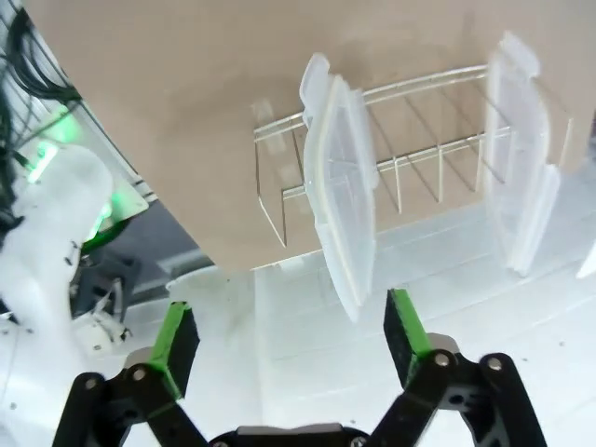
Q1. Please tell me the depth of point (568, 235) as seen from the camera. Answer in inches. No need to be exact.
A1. 51 in.

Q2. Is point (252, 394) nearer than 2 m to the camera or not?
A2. Yes.

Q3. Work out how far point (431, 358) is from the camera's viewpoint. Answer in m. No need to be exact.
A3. 0.09 m.

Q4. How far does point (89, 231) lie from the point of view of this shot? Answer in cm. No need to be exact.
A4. 48 cm.

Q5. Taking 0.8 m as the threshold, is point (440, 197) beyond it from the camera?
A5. No.

